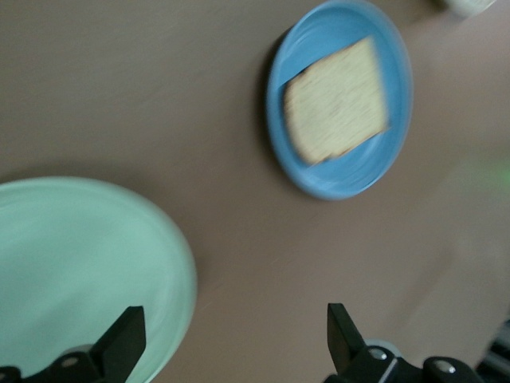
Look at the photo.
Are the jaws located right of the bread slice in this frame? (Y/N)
N

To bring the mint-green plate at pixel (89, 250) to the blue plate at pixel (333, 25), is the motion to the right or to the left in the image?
right

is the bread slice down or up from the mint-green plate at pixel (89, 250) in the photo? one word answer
up

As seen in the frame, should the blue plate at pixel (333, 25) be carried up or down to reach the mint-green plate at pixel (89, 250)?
down

